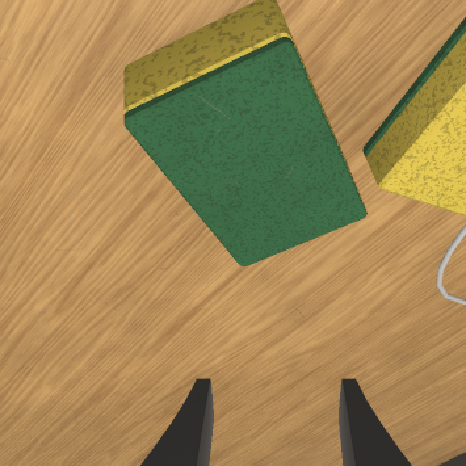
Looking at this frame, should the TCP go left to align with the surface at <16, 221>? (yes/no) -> Yes.
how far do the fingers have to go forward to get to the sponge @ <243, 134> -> About 12 cm.
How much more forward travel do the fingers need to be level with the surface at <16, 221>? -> About 15 cm.
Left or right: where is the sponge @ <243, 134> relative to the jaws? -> Left.
